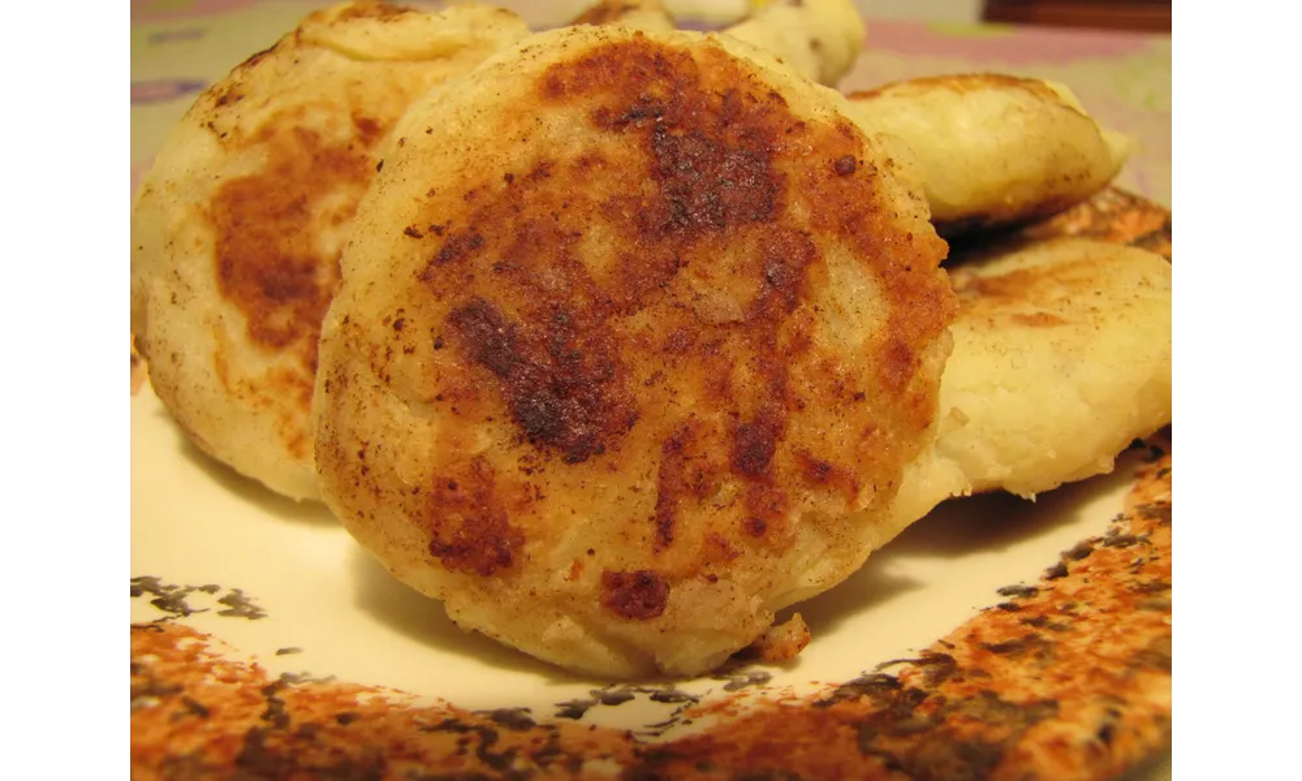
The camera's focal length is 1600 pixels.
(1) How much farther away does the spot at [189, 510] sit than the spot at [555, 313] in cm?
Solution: 3.4 cm.
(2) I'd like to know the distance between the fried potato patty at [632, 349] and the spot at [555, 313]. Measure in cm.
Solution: That's roughly 0.9 cm.
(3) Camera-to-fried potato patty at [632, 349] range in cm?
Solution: About 17.3 cm.
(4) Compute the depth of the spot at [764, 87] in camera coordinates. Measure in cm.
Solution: Around 18.8 cm.
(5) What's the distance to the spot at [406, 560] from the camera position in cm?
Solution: I'd estimate 17.3 cm.
